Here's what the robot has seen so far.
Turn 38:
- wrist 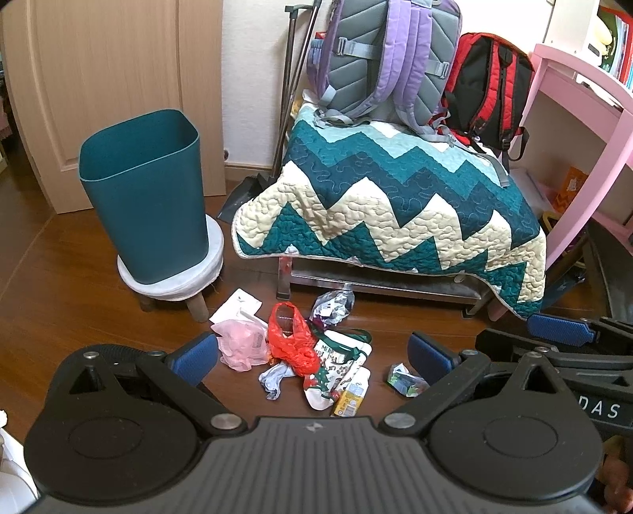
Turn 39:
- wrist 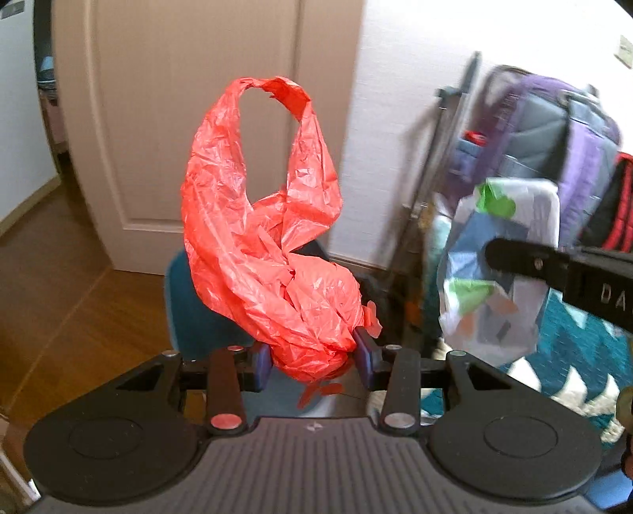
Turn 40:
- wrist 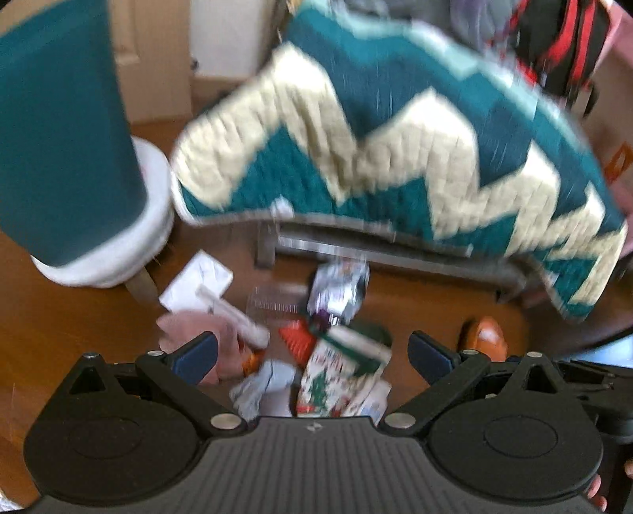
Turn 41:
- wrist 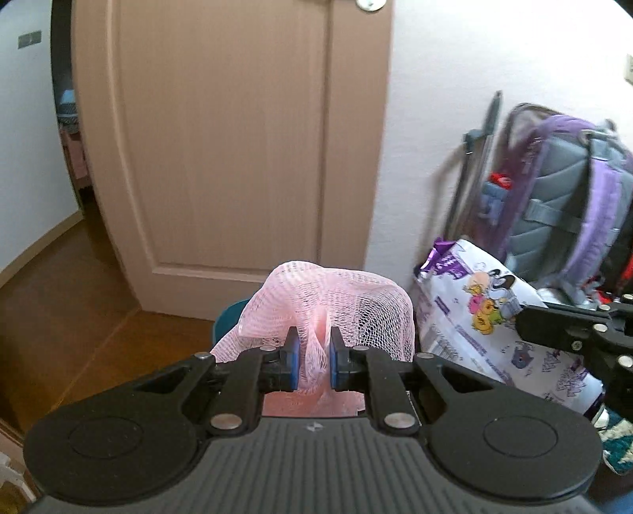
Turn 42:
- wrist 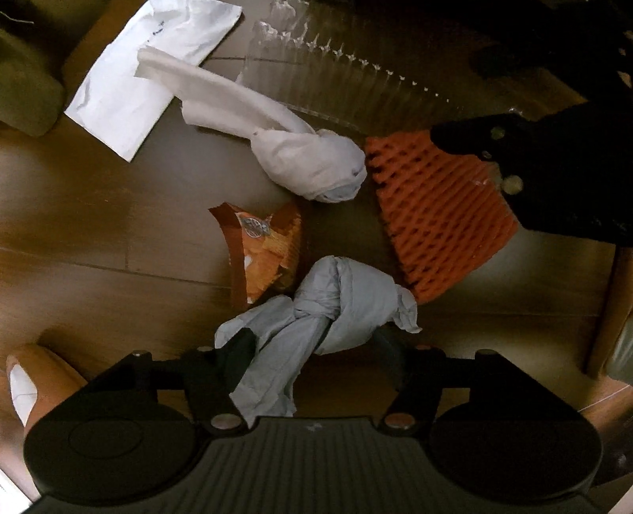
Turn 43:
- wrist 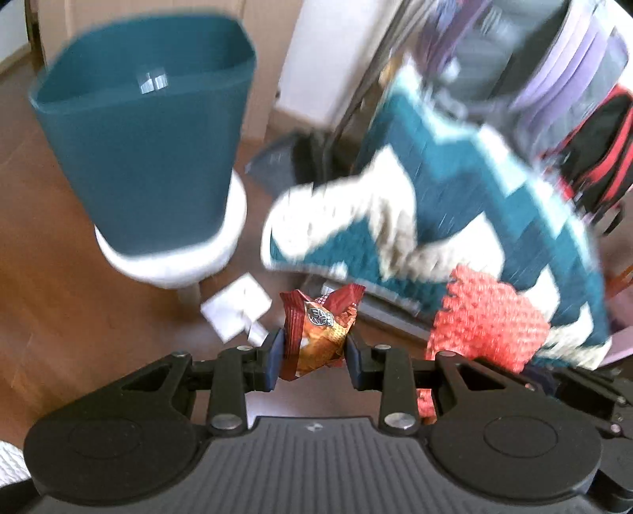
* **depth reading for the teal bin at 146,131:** 7.7 inches
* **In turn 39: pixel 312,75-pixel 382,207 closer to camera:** Pixel 312,75
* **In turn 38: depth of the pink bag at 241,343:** 24.6 inches
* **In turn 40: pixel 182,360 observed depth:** 3.9 inches
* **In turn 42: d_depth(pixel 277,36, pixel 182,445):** 3.7 inches
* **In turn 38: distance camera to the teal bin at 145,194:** 15.8 inches
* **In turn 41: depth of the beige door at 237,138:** 23.0 inches
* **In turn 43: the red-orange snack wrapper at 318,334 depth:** 5.3 inches
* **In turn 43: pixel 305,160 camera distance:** 29.6 inches
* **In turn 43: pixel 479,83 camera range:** 15.4 inches
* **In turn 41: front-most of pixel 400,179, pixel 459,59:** Pixel 459,59
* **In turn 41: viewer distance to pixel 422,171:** 26.5 inches
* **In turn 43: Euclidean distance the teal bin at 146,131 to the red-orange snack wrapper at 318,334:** 8.1 inches
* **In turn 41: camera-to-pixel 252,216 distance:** 27.8 inches
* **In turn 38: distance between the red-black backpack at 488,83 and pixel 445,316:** 27.9 inches
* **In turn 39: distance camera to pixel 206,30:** 17.0 inches
